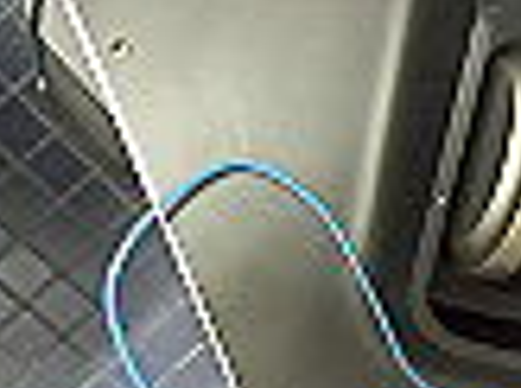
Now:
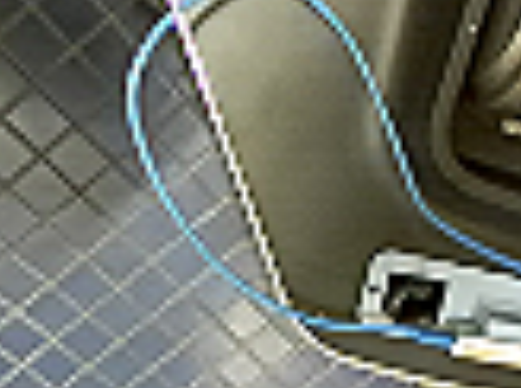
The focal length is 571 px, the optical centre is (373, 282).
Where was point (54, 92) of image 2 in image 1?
[41, 243]
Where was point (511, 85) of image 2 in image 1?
[486, 257]
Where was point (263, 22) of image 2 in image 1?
[238, 203]
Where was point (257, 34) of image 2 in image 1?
[235, 217]
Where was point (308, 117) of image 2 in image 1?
[288, 289]
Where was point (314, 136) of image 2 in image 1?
[295, 307]
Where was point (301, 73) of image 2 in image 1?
[280, 248]
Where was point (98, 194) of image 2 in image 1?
[83, 338]
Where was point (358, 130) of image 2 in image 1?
[339, 297]
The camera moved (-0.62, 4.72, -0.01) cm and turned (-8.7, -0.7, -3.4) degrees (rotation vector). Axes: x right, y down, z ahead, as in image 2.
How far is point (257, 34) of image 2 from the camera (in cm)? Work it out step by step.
Match in image 1: (235, 217)
Lens distortion: small
With the camera's turn undone = (235, 217) rotated by (8.7, 0.7, 3.4) degrees = (245, 119)
Disparity in y = 119 − 34 = 85 px
Pixels from centre = 119 − 282 = -163 px
Depth = (focal length × move down − pixels from centre × move ahead) / disparity = (571 × 4.72 − (-163) × (-0.01)) / 85 = (2695.12 − 1.63) / 85 = 2693.49 / 85 = 31.7 cm
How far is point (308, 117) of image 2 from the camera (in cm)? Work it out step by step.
Match in image 1: (288, 289)
Lens distortion: small
With the camera's turn undone = (288, 289) rotated by (8.7, 0.7, 3.4) degrees = (297, 197)
Disparity in y = 197 − 117 = 80 px
Pixels from centre = 197 − 282 = -85 px
Depth = (focal length × move down − pixels from centre × move ahead) / disparity = (571 × 4.72 − (-85) × (-0.01)) / 80 = (2695.12 − 0.85) / 80 = 2694.27 / 80 = 33.7 cm
